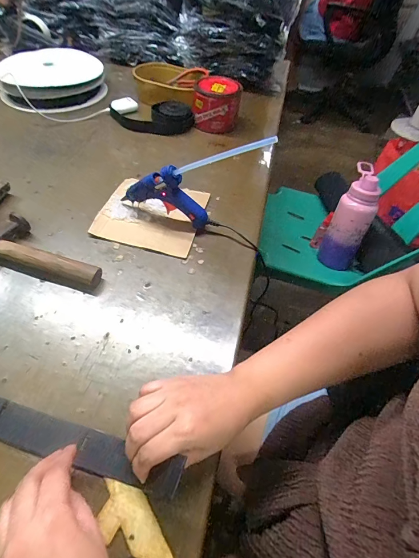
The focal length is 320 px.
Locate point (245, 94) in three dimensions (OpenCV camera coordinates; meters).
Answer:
(0.095, -0.494, 0.827)

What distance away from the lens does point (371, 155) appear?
2108mm

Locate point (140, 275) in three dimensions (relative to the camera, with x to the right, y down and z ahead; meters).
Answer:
(-0.097, -0.006, 0.446)

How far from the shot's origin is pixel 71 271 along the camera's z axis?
0.408 meters

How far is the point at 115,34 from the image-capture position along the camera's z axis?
89.2 cm

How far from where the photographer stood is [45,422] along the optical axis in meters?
0.323

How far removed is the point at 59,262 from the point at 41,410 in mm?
179

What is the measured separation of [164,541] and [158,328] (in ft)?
0.646

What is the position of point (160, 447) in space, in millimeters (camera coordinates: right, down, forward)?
(-41, 137, 273)

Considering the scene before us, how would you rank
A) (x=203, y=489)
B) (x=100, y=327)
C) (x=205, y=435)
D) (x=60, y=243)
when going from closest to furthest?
(x=205, y=435)
(x=203, y=489)
(x=100, y=327)
(x=60, y=243)

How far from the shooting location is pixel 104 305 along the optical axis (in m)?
0.408

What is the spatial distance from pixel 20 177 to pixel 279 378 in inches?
21.57

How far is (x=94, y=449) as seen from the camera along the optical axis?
313 millimetres

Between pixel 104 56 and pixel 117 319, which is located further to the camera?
pixel 104 56

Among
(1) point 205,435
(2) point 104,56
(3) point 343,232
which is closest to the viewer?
(1) point 205,435

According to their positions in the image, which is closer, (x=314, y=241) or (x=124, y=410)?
(x=124, y=410)

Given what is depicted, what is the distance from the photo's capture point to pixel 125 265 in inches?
17.86

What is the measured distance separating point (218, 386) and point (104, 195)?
0.387 m

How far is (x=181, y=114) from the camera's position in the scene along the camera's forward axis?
0.712 meters

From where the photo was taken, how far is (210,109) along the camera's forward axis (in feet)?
2.224

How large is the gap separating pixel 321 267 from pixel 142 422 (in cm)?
75.1

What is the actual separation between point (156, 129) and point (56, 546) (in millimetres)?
714

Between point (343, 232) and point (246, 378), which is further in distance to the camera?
point (343, 232)
